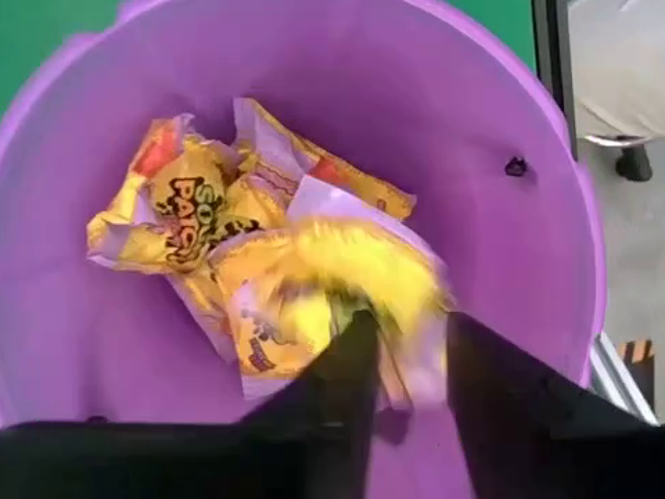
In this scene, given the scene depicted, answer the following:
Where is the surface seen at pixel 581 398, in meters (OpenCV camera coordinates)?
(0.035, 0.021, 0.061)

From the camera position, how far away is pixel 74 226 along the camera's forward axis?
0.466 feet

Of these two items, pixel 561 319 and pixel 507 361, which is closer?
pixel 507 361

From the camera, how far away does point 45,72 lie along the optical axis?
104 millimetres

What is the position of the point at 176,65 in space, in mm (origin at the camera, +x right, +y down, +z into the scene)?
(-46, -54, 135)

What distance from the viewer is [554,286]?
14.6 centimetres

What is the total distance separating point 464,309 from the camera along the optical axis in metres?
0.200

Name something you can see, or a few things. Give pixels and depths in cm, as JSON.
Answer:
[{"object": "yellow candy", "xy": [348, 283], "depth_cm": 10.9}]

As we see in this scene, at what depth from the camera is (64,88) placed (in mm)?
108

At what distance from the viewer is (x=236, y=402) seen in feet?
0.639

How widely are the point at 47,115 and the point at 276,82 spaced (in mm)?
89

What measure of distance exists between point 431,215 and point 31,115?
5.82 inches

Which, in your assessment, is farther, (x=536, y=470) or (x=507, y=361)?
(x=507, y=361)

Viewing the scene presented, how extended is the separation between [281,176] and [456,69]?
99 mm

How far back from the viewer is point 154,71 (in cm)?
13.0

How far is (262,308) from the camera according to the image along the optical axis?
0.117 m

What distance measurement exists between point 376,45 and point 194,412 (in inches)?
5.96

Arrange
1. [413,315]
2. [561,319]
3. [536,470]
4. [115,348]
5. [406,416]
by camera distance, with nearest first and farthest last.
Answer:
1. [536,470]
2. [413,315]
3. [561,319]
4. [115,348]
5. [406,416]
